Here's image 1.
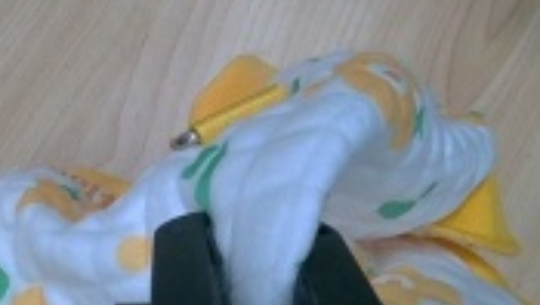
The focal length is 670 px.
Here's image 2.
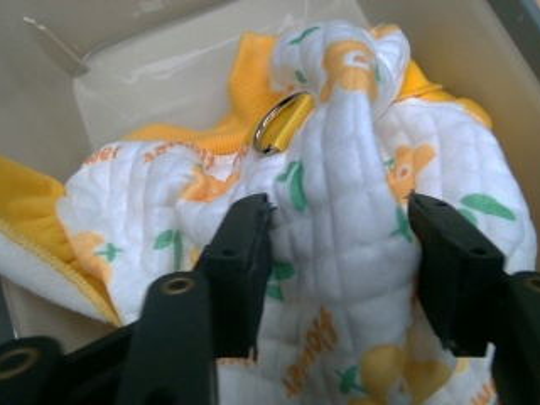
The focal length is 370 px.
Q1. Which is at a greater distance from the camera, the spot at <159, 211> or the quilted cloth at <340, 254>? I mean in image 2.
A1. The spot at <159, 211> is the more distant one.

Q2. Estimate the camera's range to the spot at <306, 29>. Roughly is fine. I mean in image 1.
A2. About 30cm from the camera.

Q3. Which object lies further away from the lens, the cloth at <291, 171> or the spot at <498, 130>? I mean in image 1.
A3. I'd go with the spot at <498, 130>.

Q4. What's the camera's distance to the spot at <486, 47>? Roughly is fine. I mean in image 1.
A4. 30cm or so.

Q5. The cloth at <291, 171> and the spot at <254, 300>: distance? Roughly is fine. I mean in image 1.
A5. My estimate is 2cm.

